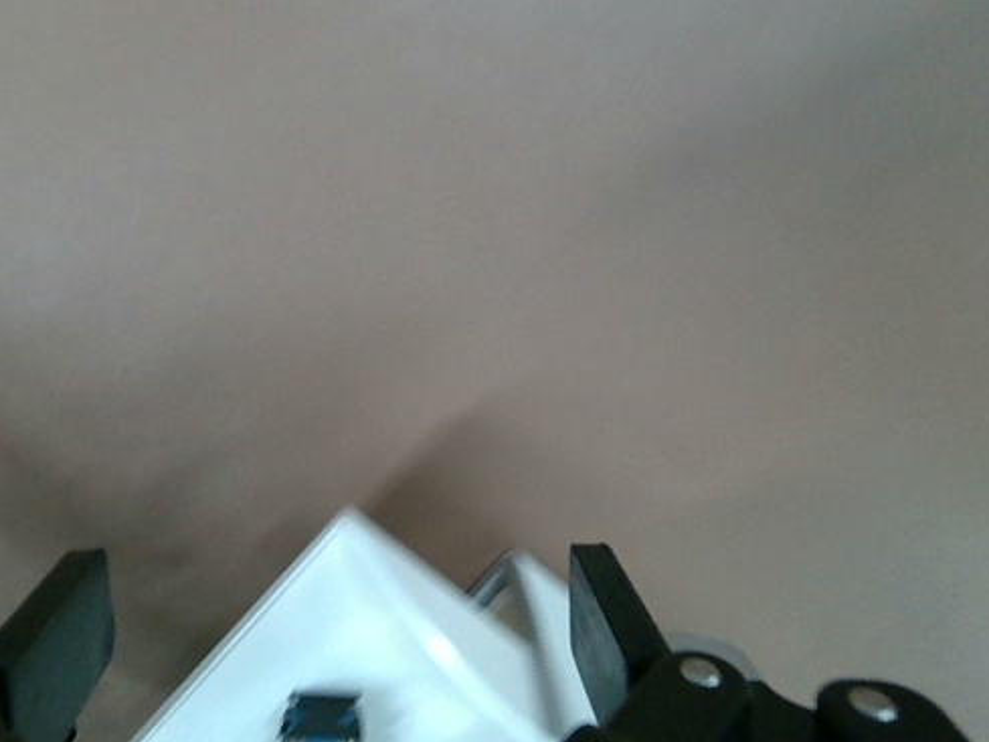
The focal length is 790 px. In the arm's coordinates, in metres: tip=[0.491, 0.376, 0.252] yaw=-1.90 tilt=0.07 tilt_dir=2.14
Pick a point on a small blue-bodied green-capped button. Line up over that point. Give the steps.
Small blue-bodied green-capped button: pixel (322, 720)
Going straight down, the gripper lands at: (387, 308)
Gap right in the image ~ -0.031 m
Gap up in the image ~ -0.189 m
Image right, in the arm's axes = (cos(yaw), sin(yaw)) = (cos(-1.90), sin(-1.90)) = (-0.323, -0.946)
Image up, in the arm's axes = (-sin(yaw), cos(yaw)) = (0.946, -0.323)
Move = gap right * image right + gap up * image up = -0.031 * (-0.323, -0.946) + (-0.189) * (0.946, -0.323) = (-0.169, 0.090) m
Target = tip + move = (0.491, 0.376) + (-0.169, 0.090) = (0.322, 0.466) m
Length of the move = sqrt((-0.169)**2 + 0.090**2) = 0.191 m
Lined up already (within 0.02 m)? 0.191 >= 0.02, so no
